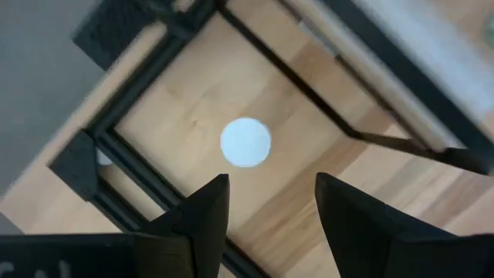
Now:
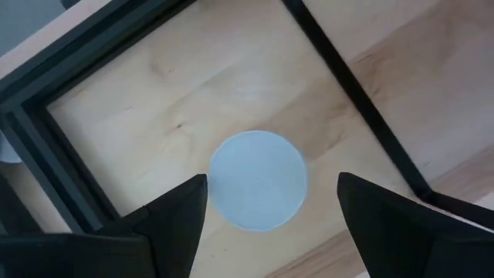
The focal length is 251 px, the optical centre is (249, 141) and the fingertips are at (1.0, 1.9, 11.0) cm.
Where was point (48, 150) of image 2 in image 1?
[125, 153]
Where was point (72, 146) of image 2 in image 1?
[136, 149]
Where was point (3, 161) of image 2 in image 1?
[102, 164]
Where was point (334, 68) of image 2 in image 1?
[280, 67]
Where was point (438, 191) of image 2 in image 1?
[361, 130]
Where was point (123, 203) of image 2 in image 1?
[176, 180]
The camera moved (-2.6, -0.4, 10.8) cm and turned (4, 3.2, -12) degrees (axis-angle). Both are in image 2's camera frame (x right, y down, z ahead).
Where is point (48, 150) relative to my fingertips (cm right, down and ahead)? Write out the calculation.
Match in image 1: (125, 153)
Lens distortion: small
Without the rotation = (125, 153) rotated by (-4, -3.2, 12) degrees = (105, 143)
Parallax in x = 105 − 48 = 57 px
Pixels from centre = 105 − 249 = -144 px
Depth = (focal length × move right − pixels from centre × move ahead) ÷ parallax = (251 × (-2.6) − (-144) × 10.8) ÷ 57 = (-652.6 − (-1555.2)) ÷ 57 = 902.6 ÷ 57 = 15.8 cm
Right of the camera ≈ -12.9 cm
Down from the camera ≈ 0.6 cm
Offset = (right, down, depth) − fingertips = (-12.9, 0.6, 15.8) − (1.0, 1.9, 11.0) = (-13.9, -1.3, 4.8) cm
Between the fingers? no
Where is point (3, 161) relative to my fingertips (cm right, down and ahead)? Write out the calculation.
Match in image 1: (102, 164)
Lens distortion: small
Without the rotation = (102, 164) rotated by (-4, -3.2, 12) degrees = (78, 149)
Parallax in x = 78 − 3 = 75 px
Pixels from centre = 78 − 249 = -171 px
Depth = (focal length × move right − pixels from centre × move ahead) ÷ parallax = (251 × (-2.6) − (-171) × 10.8) ÷ 75 = (-652.6 − (-1846.8)) ÷ 75 = 1194.2 ÷ 75 = 15.9 cm
Right of the camera ≈ -15.8 cm
Down from the camera ≈ 1.3 cm
Offset = (right, down, depth) − fingertips = (-15.8, 1.3, 15.9) − (1.0, 1.9, 11.0) = (-16.8, -0.6, 4.9) cm
Between the fingers? no
